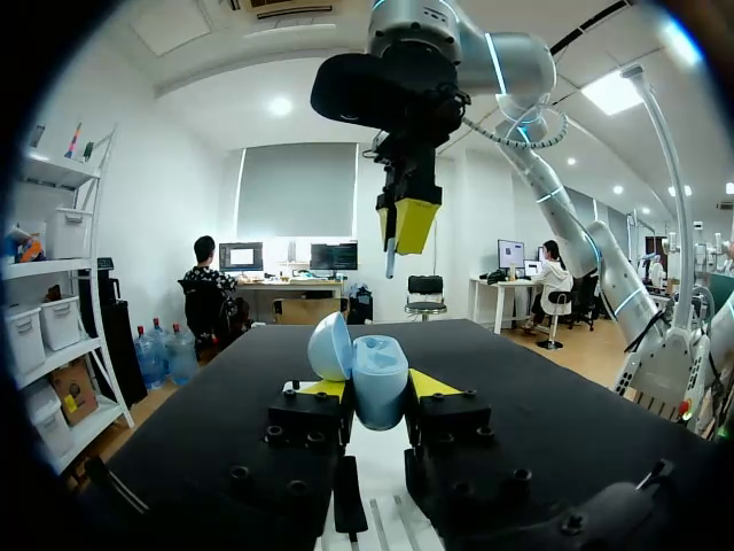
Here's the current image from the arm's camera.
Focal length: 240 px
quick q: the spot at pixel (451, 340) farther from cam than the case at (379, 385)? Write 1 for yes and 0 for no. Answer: 1
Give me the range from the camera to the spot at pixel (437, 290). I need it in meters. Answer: 2.11 m from the camera.
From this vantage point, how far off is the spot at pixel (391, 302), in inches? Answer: It's roughly 117 in from the lens.
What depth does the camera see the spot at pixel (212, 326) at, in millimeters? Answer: The depth is 1717 mm.
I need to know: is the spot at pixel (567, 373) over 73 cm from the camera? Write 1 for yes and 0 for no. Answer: 0
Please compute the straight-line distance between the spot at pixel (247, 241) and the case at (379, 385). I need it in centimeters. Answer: My estimate is 321 cm.
